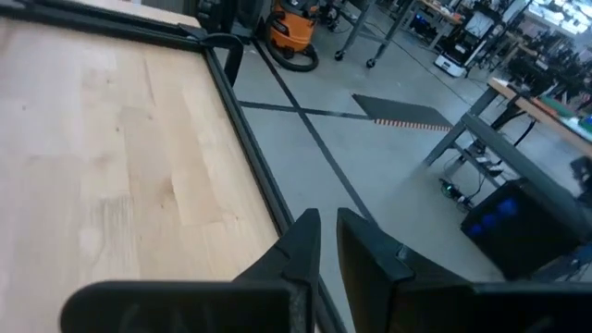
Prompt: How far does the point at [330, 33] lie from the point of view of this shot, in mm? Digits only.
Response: 4108

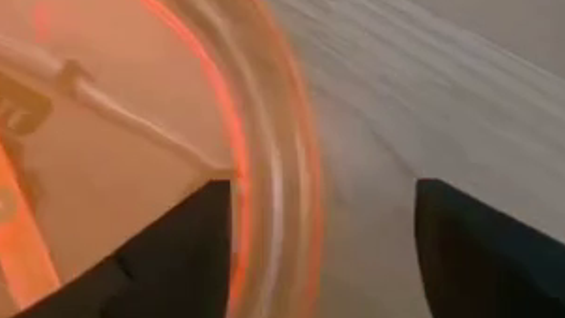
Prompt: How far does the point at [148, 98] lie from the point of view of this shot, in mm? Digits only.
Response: 137

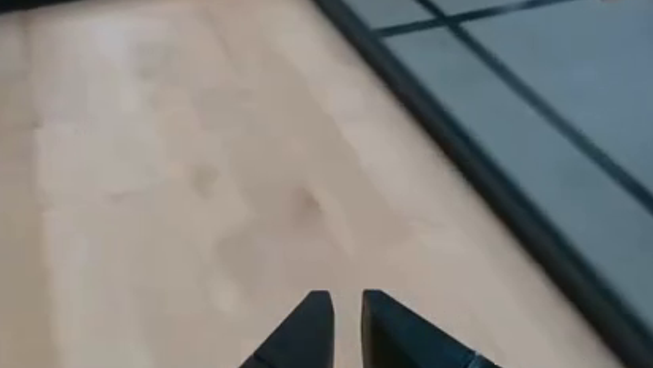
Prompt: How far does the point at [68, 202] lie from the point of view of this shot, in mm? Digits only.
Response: 354

